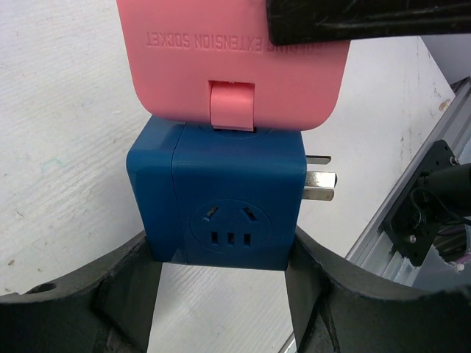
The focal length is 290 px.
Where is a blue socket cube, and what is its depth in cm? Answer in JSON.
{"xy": [228, 207], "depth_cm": 10.1}
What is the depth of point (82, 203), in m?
0.197
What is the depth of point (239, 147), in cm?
9.7
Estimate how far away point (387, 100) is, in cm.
39.8
